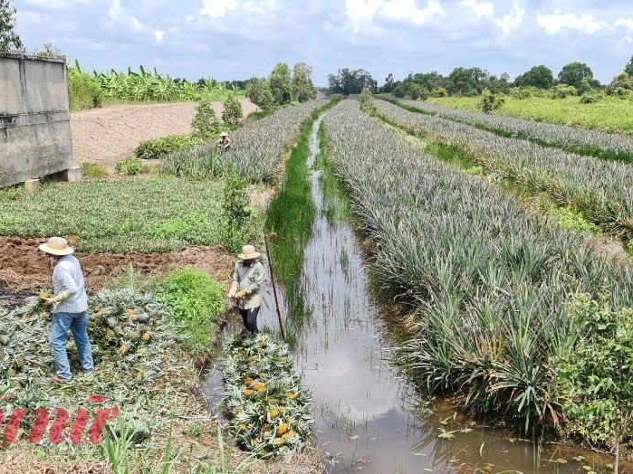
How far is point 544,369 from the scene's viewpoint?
4953 mm

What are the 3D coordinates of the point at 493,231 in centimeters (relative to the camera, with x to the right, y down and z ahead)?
(250, -8, 863)

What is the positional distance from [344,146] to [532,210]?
421 inches

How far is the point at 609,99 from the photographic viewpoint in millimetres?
48132

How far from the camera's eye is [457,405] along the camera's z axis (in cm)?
547

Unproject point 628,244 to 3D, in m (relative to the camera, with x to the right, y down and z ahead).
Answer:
(4.78, 0.12, 9.26)

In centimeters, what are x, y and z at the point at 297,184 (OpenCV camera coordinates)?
(-50, -138, 1619)

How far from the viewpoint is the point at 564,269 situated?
6.60m

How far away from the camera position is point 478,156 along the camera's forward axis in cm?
1991

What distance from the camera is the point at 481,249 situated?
23.9 ft

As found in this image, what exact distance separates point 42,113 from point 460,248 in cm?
1105

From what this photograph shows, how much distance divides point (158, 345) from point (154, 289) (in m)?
1.36

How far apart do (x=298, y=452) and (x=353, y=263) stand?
576 cm

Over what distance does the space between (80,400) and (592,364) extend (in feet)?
11.9

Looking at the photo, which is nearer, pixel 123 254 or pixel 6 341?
pixel 6 341

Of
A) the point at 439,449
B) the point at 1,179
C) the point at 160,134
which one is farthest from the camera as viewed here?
the point at 160,134

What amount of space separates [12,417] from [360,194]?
958 centimetres

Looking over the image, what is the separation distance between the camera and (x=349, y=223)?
1273 cm

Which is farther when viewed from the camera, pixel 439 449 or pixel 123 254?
pixel 123 254

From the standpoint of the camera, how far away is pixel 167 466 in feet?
10.9

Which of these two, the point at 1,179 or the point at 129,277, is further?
the point at 1,179

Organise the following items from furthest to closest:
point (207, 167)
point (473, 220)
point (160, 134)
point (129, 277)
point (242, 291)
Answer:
point (160, 134)
point (207, 167)
point (473, 220)
point (129, 277)
point (242, 291)

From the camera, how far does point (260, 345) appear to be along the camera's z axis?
5.83 metres
